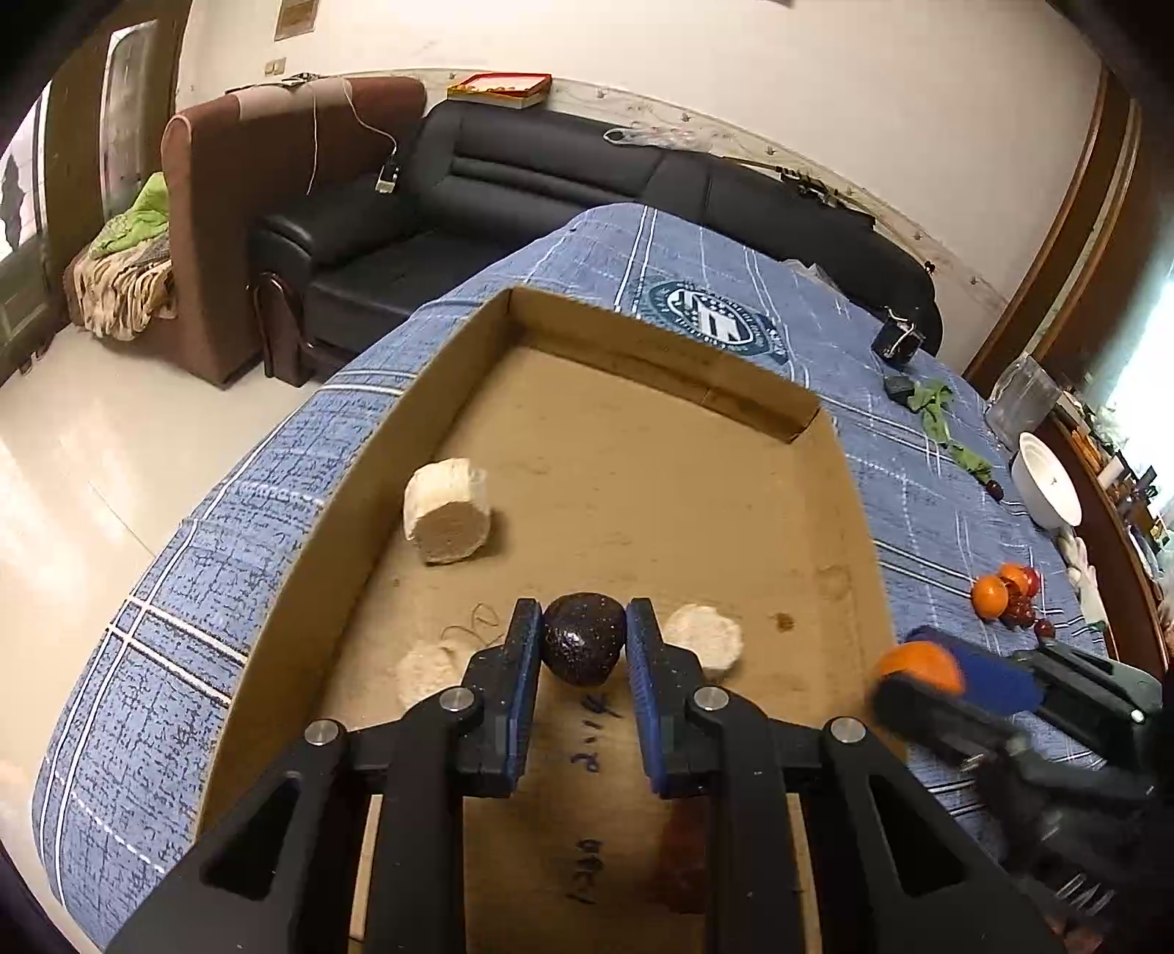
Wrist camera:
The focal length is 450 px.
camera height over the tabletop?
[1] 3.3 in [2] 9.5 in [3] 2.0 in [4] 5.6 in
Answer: [4]
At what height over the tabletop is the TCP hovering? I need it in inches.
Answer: 1.0 in
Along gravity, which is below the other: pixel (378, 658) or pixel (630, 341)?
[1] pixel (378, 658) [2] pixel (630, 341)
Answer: [1]
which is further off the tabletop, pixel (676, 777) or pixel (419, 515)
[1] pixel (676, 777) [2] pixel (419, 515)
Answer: [1]
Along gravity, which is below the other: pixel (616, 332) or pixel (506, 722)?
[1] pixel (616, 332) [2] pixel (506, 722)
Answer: [1]
